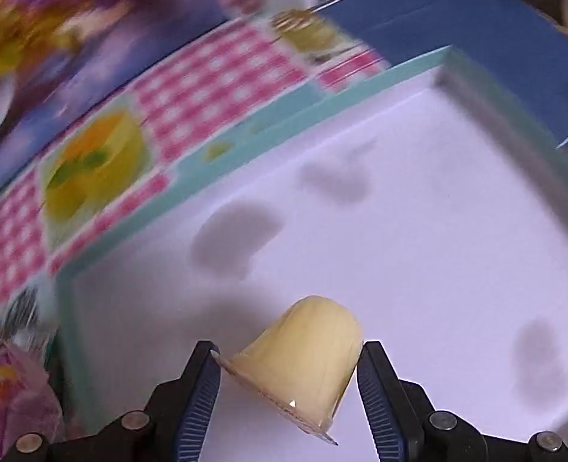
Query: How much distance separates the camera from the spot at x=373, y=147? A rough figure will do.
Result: The depth is 21 centimetres.
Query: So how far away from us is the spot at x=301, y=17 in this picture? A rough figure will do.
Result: I'd estimate 29 centimetres.
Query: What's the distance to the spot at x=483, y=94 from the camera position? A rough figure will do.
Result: Around 19 centimetres.
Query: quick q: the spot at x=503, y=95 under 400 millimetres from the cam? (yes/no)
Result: yes
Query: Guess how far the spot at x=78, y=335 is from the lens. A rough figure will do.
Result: Somewhere near 20 centimetres.
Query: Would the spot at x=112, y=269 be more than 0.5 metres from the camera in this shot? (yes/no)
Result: no
